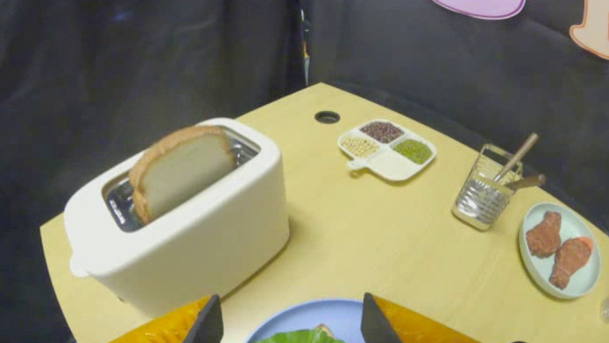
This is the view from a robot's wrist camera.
Question: Which one is deeper in the image, the toaster at 187,224 or the blue plate at 277,323?
Answer: Between the toaster at 187,224 and the blue plate at 277,323, the one that lies farther from the camera is the blue plate.

Question: Which one is deeper in the image, the slice at 180,171 or point 217,282?
Answer: Between the slice at 180,171 and point 217,282, the one that lies farther from the camera is point 217,282.

Question: Which one is deeper in the image, point 133,208 or point 367,65?
Answer: Between point 133,208 and point 367,65, the one that lies farther from the camera is point 367,65.

